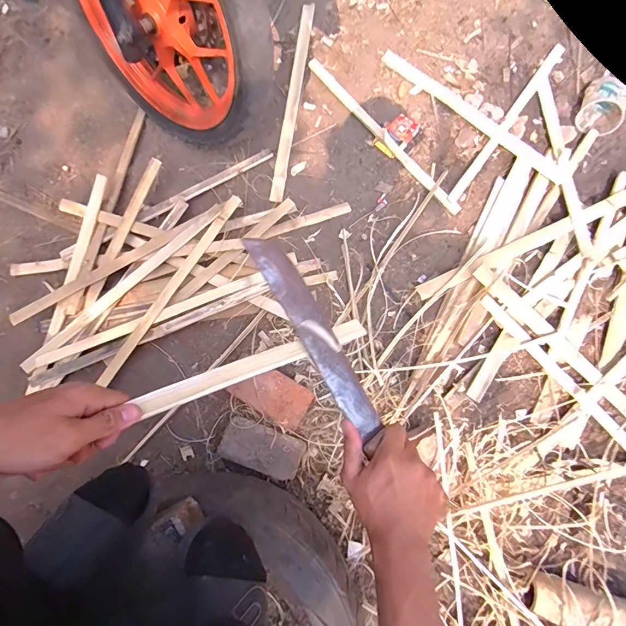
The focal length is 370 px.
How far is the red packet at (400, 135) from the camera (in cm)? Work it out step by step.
Opposite edges: (412, 118), (383, 153)
Real size ≈ 10.9 cm
Size in the image = √((412 − 383)² + (153 − 118)²) = 45 px
Distance from the camera = focal length × real size ÷ size in the image = 370 × 10.9 ÷ 45 = 89.6 cm
